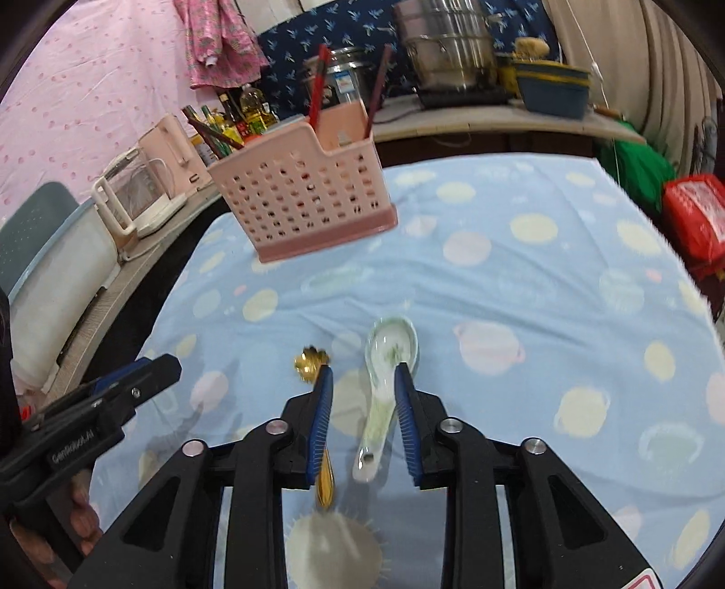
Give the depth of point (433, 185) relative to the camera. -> Close to 35.4 cm.
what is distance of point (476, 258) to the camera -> It's 23.7 cm away.
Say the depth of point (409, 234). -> Depth: 29.1 cm.
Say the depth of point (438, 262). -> 24.9 cm from the camera.
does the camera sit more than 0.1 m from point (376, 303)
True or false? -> True.
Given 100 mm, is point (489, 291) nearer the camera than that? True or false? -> False.
